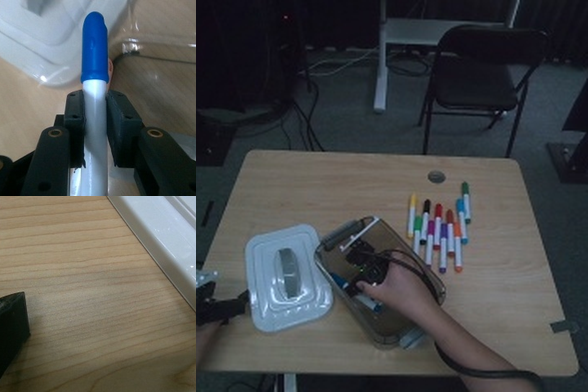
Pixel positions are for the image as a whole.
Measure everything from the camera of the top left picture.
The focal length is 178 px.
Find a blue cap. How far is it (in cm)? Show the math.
Location: (94, 46)
Edge pixels: (82, 47), (107, 47)
Size in pixels = 107 - 82 = 25 px
Real size: about 1.6 cm
Depth = focal length * real size / size in pixels = 178 * 1.6 / 25 = 11.4 cm
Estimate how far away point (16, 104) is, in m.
0.20
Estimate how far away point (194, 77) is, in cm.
14.6
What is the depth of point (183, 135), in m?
0.14
